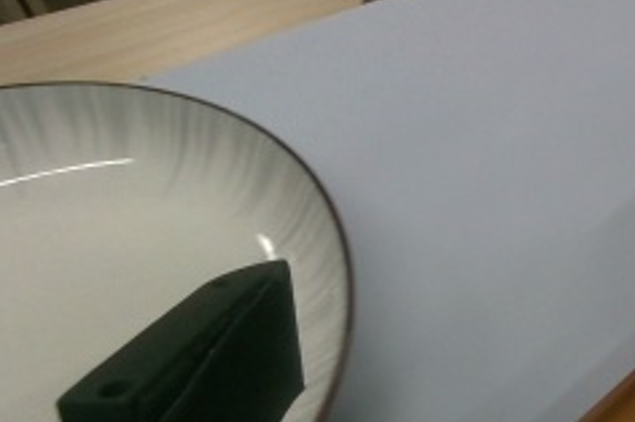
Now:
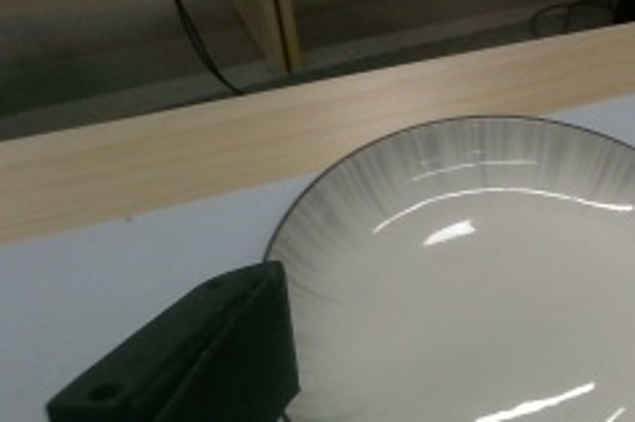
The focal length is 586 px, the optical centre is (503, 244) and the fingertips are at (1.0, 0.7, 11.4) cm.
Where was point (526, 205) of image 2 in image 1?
[95, 195]
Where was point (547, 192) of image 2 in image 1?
[120, 172]
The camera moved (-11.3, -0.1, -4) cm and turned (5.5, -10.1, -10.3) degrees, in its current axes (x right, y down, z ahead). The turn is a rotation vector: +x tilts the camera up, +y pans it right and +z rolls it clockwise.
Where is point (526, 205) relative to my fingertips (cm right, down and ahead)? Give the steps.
In image 1: (95, 195)
Lens distortion: small
With the camera's turn undone = (95, 195) rotated by (-5.5, 10.1, 10.3) degrees = (244, 197)
Disparity in x = 244 - 526 = -282 px
Pixels from centre = 244 - 503 = -259 px
Depth = (focal length × move right - pixels from centre × move ahead) / disparity = (586 × (-11.3) - (-259) × (-4)) / (-282) = (-6621.8 - 1036) / (-282) = -7657.8 / (-282) = 27.2 cm
Right of the camera = (x - centre x) × depth / focal length = (526 - 503) × 27.2 / 586 = 1.1 cm
Down from the camera = (y - centre y) × depth / focal length = (205 - 244) × 27.2 / 586 = -1.8 cm
From the fingertips = (right, down, depth) - fingertips = (1.1, -1.8, 27.2) - (1.0, 0.7, 11.4) = (0.1, -2.5, 15.8) cm
Between the fingers? no
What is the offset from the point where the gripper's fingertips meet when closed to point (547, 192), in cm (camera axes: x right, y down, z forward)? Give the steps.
In image 1: (120, 172)
Lens distortion: small
With the camera's turn undone = (120, 172) rotated by (-5.5, 10.1, 10.3) degrees = (268, 180)
Disparity in x = 268 - 547 = -279 px
Pixels from centre = 268 - 503 = -235 px
Depth = (focal length × move right - pixels from centre × move ahead) / disparity = (586 × (-11.3) - (-235) × (-4)) / (-279) = (-6621.8 - 940) / (-279) = -7561.8 / (-279) = 27.1 cm
Right of the camera = (x - centre x) × depth / focal length = (547 - 503) × 27.1 / 586 = 2.0 cm
Down from the camera = (y - centre y) × depth / focal length = (192 - 244) × 27.1 / 586 = -2.4 cm
From the fingertips = (right, down, depth) - fingertips = (2.0, -2.4, 27.1) - (1.0, 0.7, 11.4) = (1.0, -3.1, 15.7) cm
Between the fingers? no
